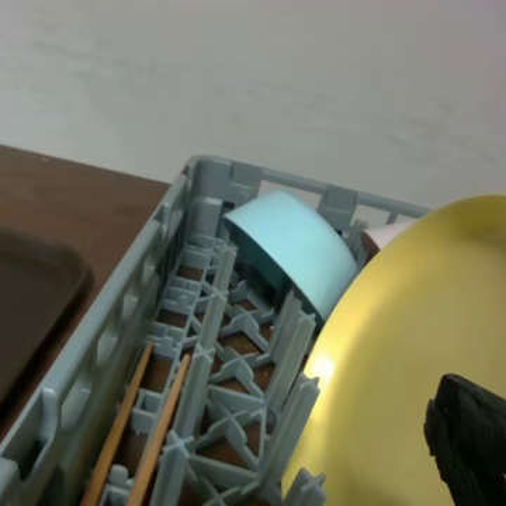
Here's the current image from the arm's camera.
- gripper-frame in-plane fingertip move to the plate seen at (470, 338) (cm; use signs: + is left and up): (-13.0, -5.7)
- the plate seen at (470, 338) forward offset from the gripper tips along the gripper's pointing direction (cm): 11.0
